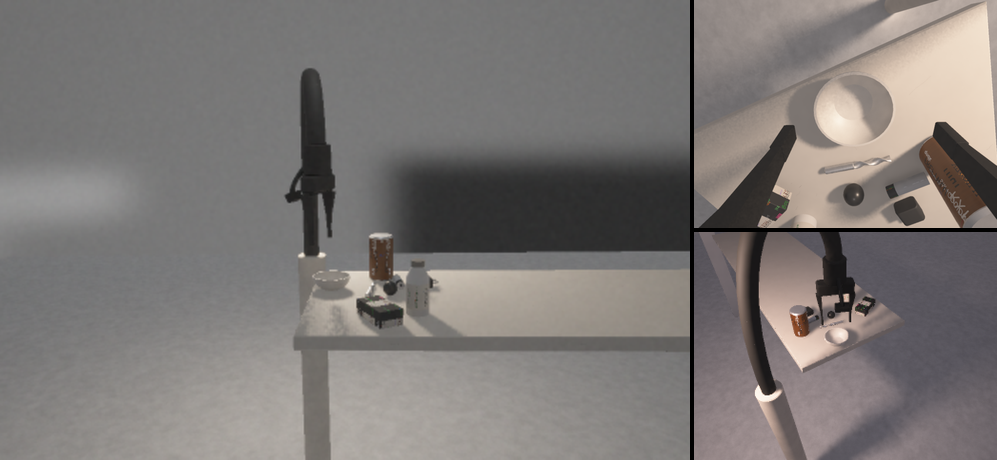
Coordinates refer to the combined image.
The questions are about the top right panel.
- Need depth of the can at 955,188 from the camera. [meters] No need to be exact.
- I'd estimate 0.19 m.
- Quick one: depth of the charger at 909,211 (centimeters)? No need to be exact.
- The charger at 909,211 sits about 30 cm away.
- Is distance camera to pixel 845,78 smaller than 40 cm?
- Yes.
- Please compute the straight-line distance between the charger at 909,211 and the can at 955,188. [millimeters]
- Approximately 143 mm.
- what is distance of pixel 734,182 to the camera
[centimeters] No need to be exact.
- It's about 31 cm away.
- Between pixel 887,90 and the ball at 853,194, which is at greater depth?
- The ball at 853,194 is further away.
